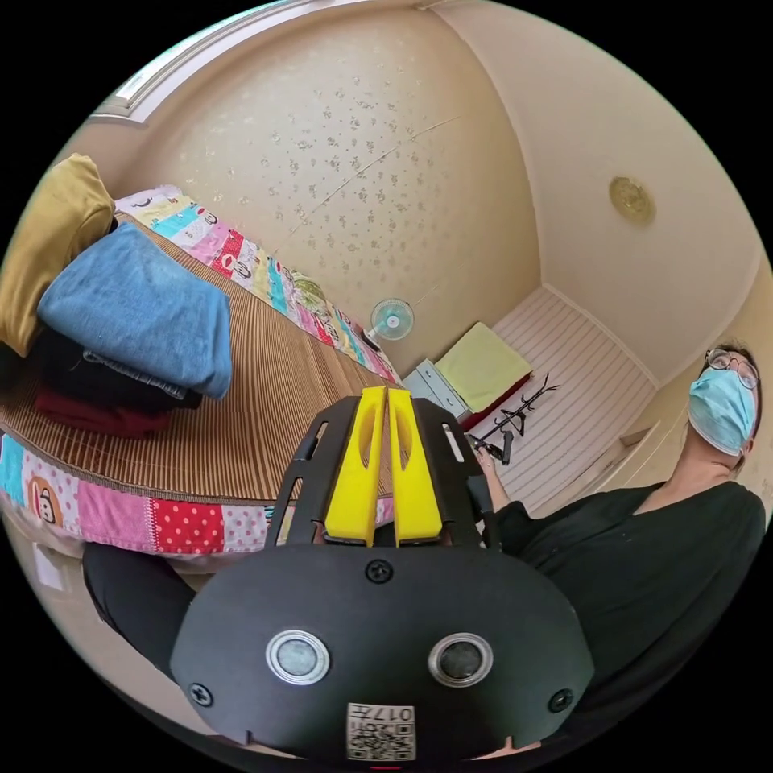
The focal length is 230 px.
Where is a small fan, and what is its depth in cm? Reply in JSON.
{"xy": [393, 320], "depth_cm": 225.8}
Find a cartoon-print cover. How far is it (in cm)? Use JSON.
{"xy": [226, 532], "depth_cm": 31.1}
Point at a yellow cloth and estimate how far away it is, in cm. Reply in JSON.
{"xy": [479, 366], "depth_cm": 319.7}
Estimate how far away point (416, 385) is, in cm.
338.1
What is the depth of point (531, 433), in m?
2.94
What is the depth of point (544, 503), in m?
2.59
